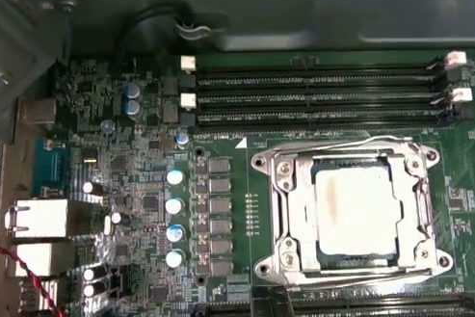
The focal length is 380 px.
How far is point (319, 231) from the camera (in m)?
0.192
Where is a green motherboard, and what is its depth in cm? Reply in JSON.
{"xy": [224, 138], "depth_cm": 20.7}
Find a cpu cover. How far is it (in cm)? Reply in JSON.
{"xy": [421, 206], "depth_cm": 19.7}
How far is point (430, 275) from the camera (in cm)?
19.6
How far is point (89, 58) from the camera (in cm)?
21.6
